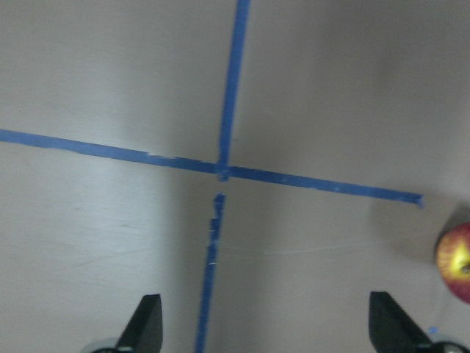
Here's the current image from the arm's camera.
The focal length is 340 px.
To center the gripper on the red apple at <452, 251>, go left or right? right
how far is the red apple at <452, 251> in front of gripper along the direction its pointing 0.154 meters
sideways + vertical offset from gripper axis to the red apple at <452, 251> right by 0.189 meters, down by 0.028 meters
